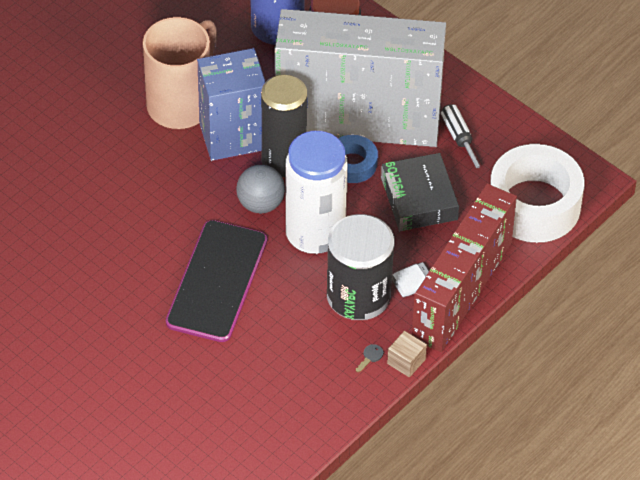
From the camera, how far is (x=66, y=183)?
3.36 meters

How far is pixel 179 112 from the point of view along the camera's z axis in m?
3.38

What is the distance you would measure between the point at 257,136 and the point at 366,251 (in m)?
0.27

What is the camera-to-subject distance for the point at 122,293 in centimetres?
326.1

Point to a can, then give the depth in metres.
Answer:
(359, 267), 3.157 metres

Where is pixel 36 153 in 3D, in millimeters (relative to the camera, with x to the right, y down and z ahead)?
(-338, -103, 3383)

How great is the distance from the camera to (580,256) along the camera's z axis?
4472mm

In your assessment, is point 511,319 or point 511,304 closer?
point 511,304

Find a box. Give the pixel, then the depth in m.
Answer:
(419, 192), 3.319 m

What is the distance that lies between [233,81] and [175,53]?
5.52 inches

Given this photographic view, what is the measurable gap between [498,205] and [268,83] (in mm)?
302

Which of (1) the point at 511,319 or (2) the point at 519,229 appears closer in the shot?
(2) the point at 519,229

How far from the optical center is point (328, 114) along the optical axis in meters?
3.37

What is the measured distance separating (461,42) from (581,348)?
641 mm

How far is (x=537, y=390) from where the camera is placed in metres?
4.32

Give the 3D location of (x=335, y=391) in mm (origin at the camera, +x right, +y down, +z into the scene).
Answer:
(17, 170, 3183)

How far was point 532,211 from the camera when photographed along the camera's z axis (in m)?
3.28

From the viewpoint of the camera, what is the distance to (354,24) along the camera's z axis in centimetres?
330.4
